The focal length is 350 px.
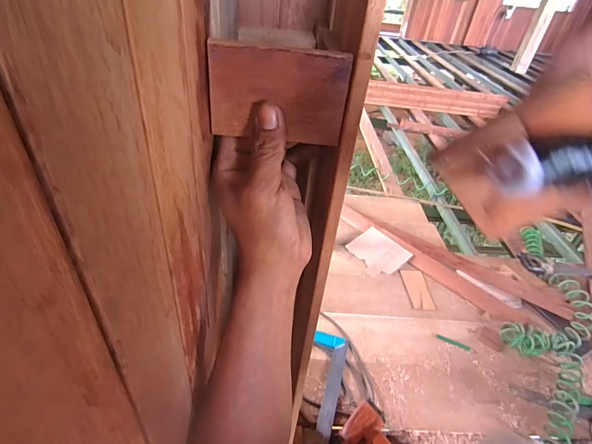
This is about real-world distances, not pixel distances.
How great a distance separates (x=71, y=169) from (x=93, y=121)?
0.019 metres

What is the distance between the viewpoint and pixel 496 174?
0.475ft

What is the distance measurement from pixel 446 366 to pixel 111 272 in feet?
3.554

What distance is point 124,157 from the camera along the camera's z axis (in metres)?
0.133

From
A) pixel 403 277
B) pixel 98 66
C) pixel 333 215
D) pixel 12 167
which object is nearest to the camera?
pixel 12 167

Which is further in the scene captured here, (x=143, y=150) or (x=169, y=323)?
(x=169, y=323)

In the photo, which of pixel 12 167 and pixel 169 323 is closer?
pixel 12 167

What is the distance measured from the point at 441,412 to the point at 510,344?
1.178 feet

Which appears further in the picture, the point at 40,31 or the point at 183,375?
the point at 183,375

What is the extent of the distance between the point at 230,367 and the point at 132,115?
212 millimetres

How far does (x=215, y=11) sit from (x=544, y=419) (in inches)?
44.92

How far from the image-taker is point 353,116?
24.8 cm

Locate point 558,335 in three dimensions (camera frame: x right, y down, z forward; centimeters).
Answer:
(80.5, 34.8, 106.0)

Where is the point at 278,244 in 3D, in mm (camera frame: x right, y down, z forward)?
(-13, 17, 257)

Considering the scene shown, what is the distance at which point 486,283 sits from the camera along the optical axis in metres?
1.247

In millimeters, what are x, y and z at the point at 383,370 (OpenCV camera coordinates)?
(248, 422, 983)

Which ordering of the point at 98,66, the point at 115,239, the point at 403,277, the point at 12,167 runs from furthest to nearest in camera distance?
the point at 403,277, the point at 115,239, the point at 98,66, the point at 12,167

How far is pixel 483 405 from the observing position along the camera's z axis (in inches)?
36.27

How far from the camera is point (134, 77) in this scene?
5.32 inches

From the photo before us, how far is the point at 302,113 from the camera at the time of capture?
0.837 ft

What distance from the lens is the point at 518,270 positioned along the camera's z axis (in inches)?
51.65

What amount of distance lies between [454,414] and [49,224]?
3.466ft

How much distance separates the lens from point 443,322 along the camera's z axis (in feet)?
3.689
